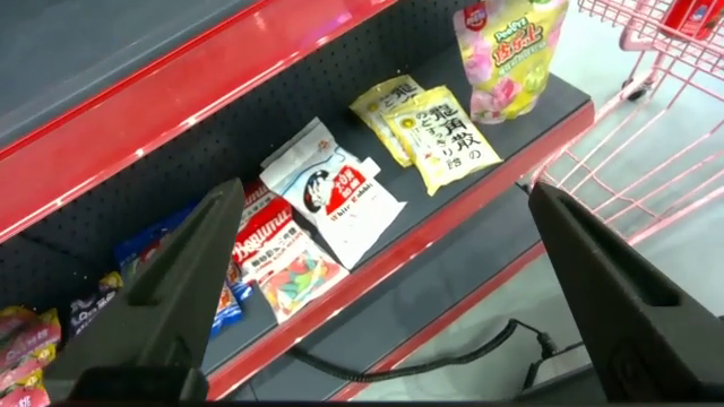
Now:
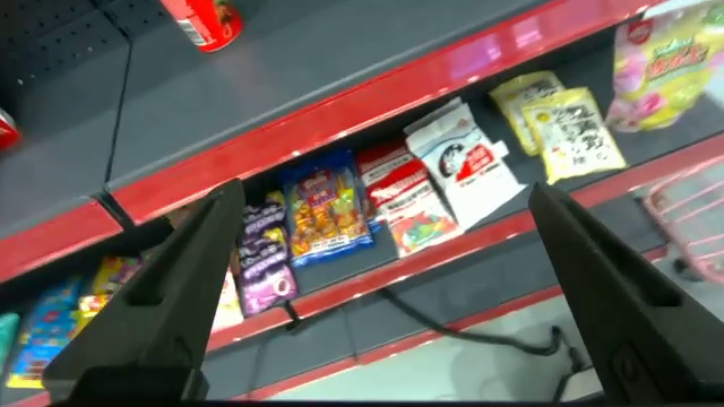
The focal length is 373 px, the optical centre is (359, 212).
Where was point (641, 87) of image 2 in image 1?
[494, 75]
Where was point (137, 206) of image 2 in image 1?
out of view
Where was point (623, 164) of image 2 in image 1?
[498, 158]
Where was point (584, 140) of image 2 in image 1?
[454, 141]
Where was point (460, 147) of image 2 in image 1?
[325, 173]
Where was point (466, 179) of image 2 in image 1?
[338, 209]
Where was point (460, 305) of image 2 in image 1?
[380, 343]
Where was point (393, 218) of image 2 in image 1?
[261, 276]
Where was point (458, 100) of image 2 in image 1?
[316, 121]
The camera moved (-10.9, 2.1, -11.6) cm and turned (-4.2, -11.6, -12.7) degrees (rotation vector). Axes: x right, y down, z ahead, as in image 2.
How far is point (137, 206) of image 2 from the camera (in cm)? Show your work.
Match in image 1: out of view, so can't triangulate
Depth ≈ 38.9 cm
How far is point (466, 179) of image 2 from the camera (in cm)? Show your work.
Match in image 1: (338, 209)
Lens distortion: small
Corrected for the turn = (338, 209) rotated by (4.2, 11.6, 12.7) degrees = (418, 185)
Shift in x = 418 − 466 = -48 px
Pixels from centre = 418 − 359 = 59 px
Depth = (focal length × move right − pixels from centre × move ahead) / shift = (373 × (-10.9) − 59 × (-11.6)) / (-48) = (-4065.7 − (-684.4)) / (-48) = -3381.3 / (-48) = 70.4 cm
